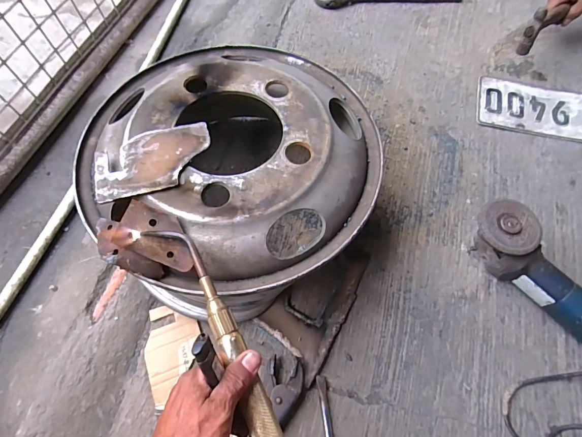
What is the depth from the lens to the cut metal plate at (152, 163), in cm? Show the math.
Edges: (93, 161), (210, 143)
Physical size parallel to the image plane ≈ 15.0 cm
Size in the image = √((210 − 93)² + (161 − 143)²) = 118 px
Focal length ≈ 360 px
Depth = focal length × physical size ÷ size in the image = 360 × 15.0 ÷ 118 = 45.8 cm
